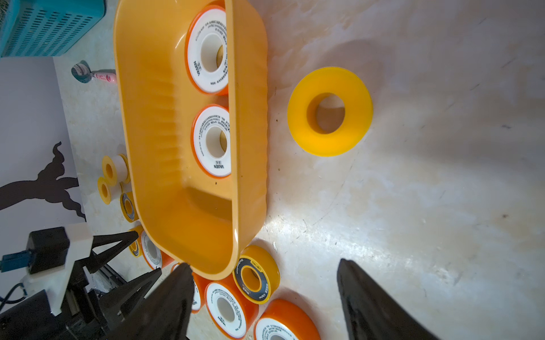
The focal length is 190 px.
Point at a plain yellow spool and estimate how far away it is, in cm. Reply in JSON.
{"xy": [326, 82], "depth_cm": 13.2}
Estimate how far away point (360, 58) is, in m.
0.141
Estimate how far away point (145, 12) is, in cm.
19.4
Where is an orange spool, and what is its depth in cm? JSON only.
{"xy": [284, 322], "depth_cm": 19.5}
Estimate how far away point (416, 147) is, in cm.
13.3
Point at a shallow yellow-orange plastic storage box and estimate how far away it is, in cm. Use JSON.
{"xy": [201, 214], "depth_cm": 26.2}
